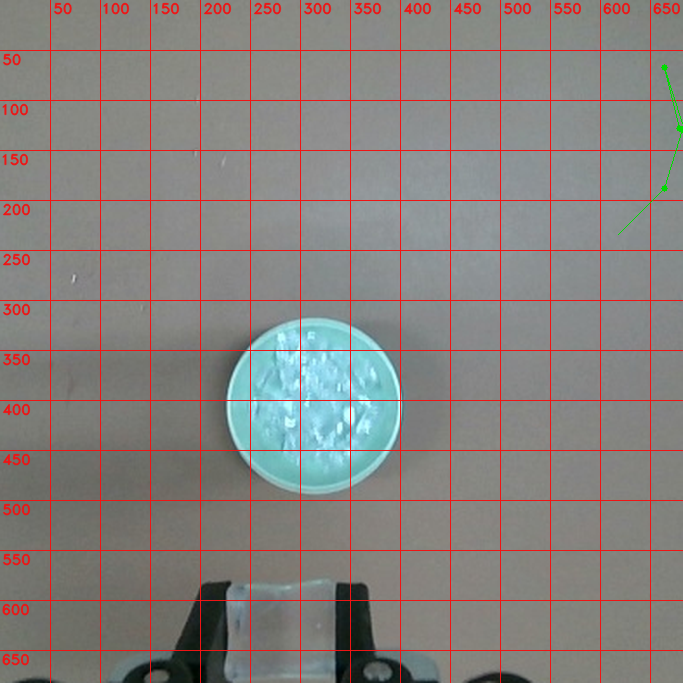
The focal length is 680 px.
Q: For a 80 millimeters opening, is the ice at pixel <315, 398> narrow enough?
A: No.
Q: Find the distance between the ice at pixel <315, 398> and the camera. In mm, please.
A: 540 millimeters.
